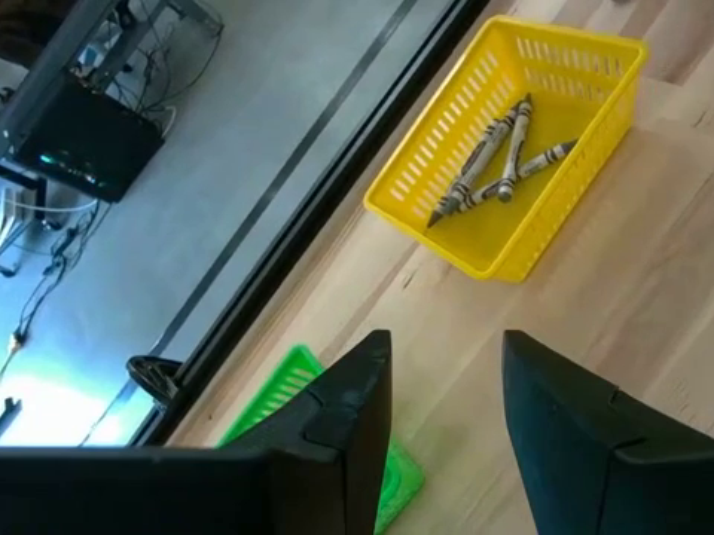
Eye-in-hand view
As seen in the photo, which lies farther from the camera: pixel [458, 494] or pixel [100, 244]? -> pixel [100, 244]
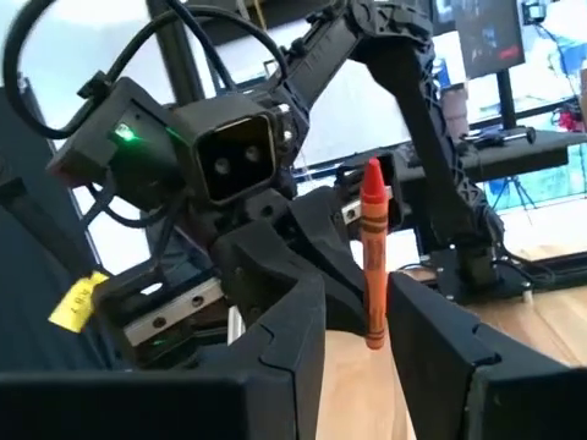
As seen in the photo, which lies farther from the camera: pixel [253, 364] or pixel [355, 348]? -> pixel [355, 348]
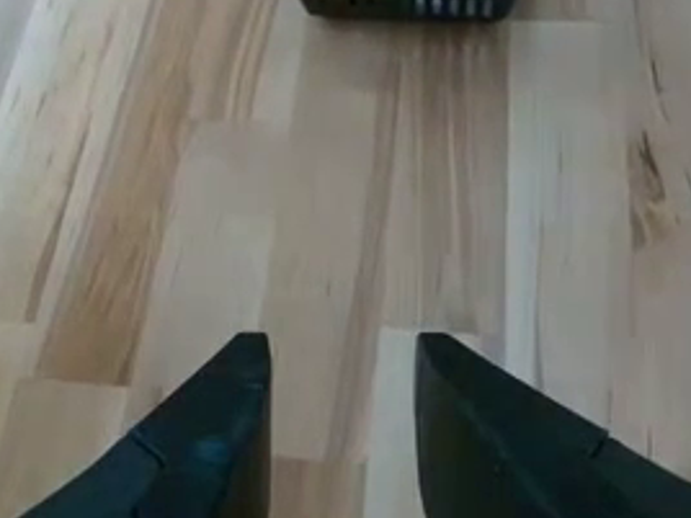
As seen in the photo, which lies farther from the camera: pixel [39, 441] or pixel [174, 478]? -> pixel [39, 441]
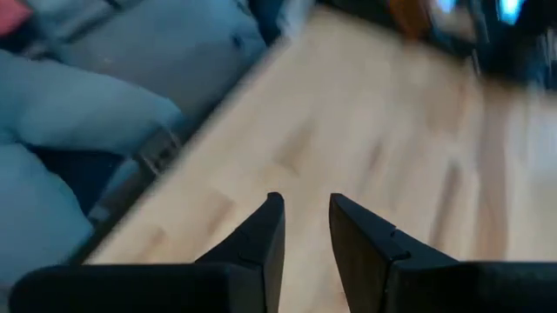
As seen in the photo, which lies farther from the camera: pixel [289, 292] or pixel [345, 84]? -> pixel [345, 84]
